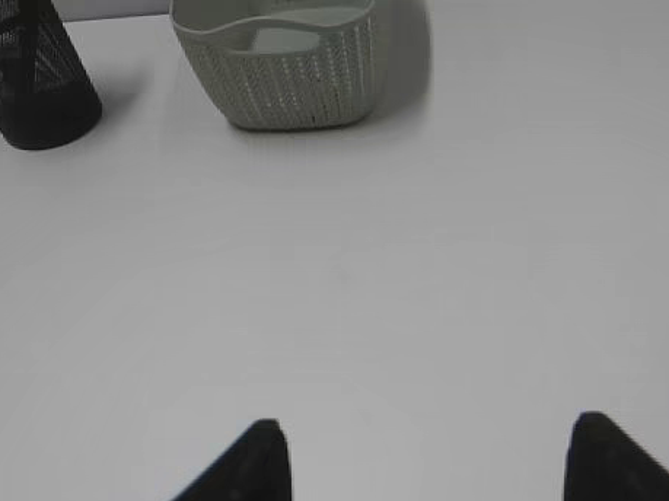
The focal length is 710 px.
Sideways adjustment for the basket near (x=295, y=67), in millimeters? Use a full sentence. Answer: I need to move sideways to line up with the basket near (x=295, y=67), and the move is 84 millimeters left.
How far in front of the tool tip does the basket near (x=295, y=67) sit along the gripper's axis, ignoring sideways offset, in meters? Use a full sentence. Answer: The along-axis distance from the fingertips to the basket near (x=295, y=67) works out to 0.420 meters.
